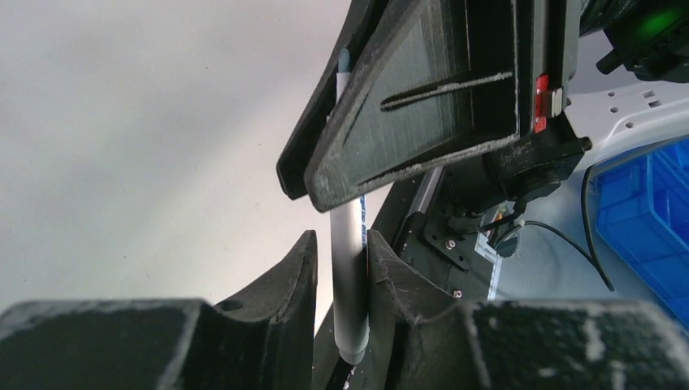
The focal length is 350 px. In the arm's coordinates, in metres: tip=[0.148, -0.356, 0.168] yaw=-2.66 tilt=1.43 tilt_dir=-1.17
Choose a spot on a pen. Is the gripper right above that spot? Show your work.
Pen: pixel (350, 309)
Where the gripper would land: (246, 309)
Error right in the picture ≈ -0.004 m
Error up in the picture ≈ -0.033 m
Picture right, in the arm's axes = (cos(yaw), sin(yaw)) = (cos(-2.66), sin(-2.66)) = (-0.886, -0.463)
Picture up, in the arm's axes = (-sin(yaw), cos(yaw)) = (0.463, -0.886)
Move = error right * picture right + error up * picture up = -0.004 * (-0.886, -0.463) + (-0.033) * (0.463, -0.886) = (-0.012, 0.031) m
New position = tip + move = (0.148, -0.356) + (-0.012, 0.031) = (0.136, -0.325) m
Length of the move = sqrt((-0.012)^2 + 0.031^2) = 0.033 m
Lined up (within 0.02 m)? 0.033 >= 0.02, so no
